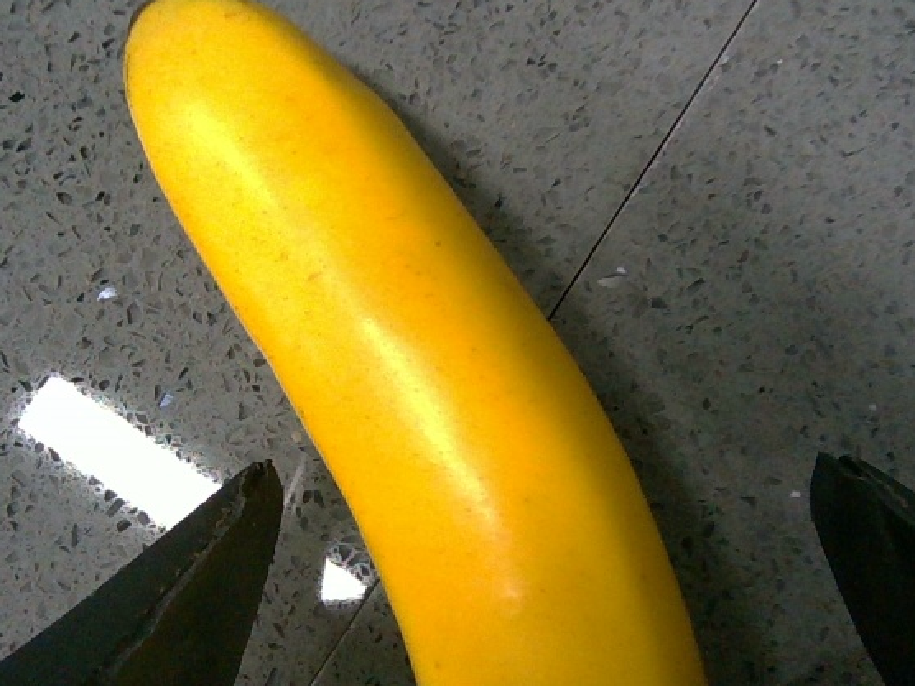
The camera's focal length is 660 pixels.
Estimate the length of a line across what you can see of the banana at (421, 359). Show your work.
Actual span ≈ 3.7 cm
Edges: (302, 420), (531, 304)
Apparent span = √((531 - 302)² + (420 - 304)²) = 257 px
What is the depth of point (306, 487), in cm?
12.0
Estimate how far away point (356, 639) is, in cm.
11.6
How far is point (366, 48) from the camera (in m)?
0.133
